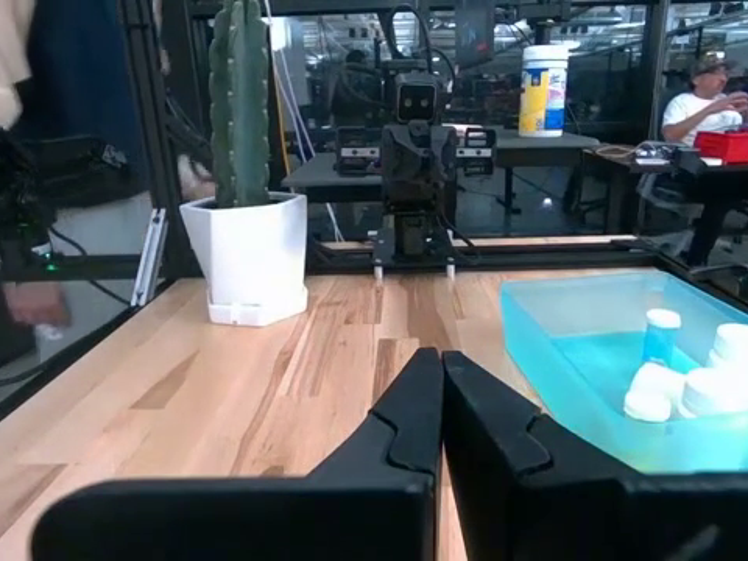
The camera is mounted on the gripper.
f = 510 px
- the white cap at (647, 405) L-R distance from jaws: right: 6 inches
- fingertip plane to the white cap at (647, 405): 7 inches
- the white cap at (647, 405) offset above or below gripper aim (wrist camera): down: 5 inches
